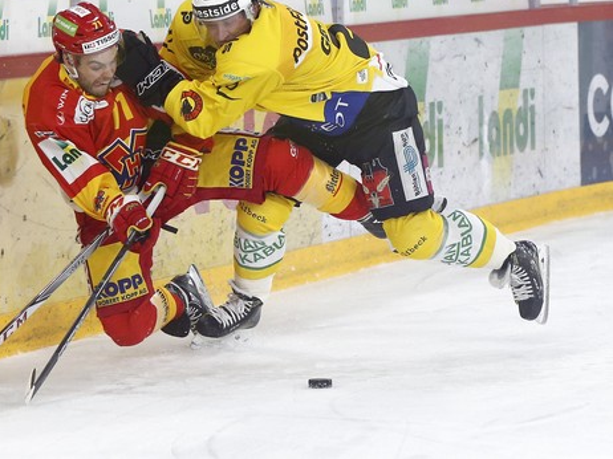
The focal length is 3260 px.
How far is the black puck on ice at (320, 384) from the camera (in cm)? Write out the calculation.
Edges: (307, 383), (332, 383)
Physical span ≈ 6.7 cm
Span in pixels = 332 - 307 = 25 px
Distance from the camera = focal length * physical span / span in pixels = 3260 * 6.7 / 25 = 873.7 cm
